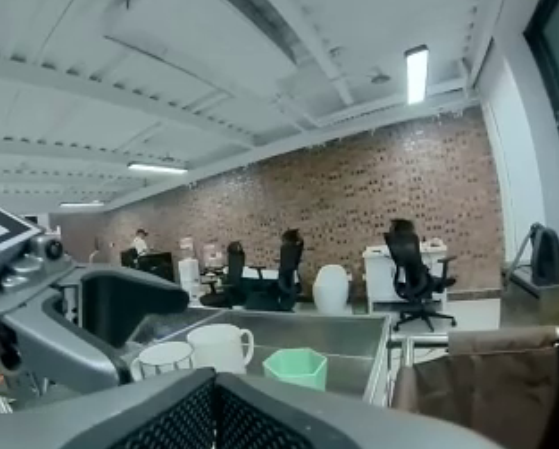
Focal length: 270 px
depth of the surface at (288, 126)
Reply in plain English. The surface at (288, 126) is at a depth of 427 cm.
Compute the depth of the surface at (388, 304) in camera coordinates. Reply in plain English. In camera coordinates, the surface at (388, 304) has a depth of 341 cm.
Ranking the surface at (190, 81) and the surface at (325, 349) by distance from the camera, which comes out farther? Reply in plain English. When the surface at (190, 81) and the surface at (325, 349) are compared by camera distance, the farther is the surface at (190, 81).
